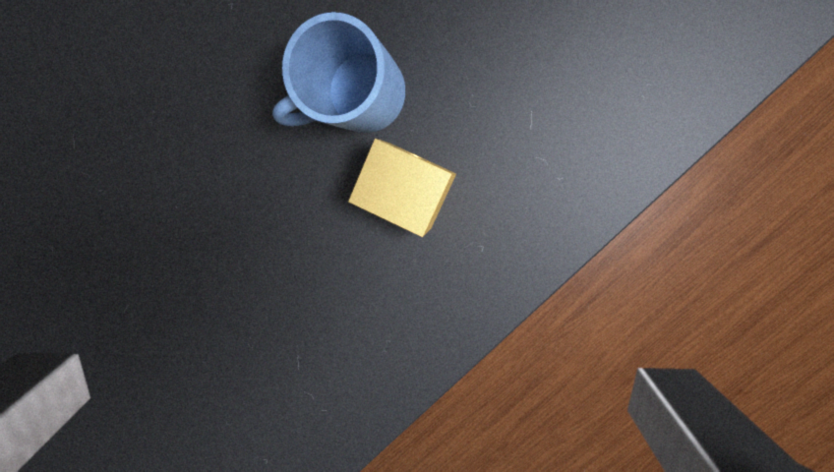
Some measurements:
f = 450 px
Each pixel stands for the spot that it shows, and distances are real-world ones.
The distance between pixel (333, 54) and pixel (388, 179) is 0.111 m.
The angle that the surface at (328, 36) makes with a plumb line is 0 degrees.
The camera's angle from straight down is 12 degrees.
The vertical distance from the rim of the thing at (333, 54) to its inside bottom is 0.079 m.
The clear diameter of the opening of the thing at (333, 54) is 0.061 m.
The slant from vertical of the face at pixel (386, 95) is 0 degrees.
